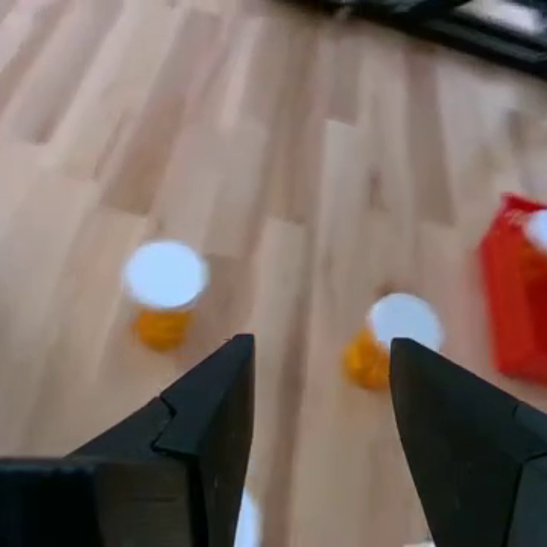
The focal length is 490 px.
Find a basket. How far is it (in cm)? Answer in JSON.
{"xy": [526, 348], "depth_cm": 35.2}
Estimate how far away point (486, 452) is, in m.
0.07
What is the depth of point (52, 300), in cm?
32.0
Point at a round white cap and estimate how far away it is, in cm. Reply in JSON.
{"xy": [164, 274], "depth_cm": 27.7}
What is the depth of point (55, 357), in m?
0.30
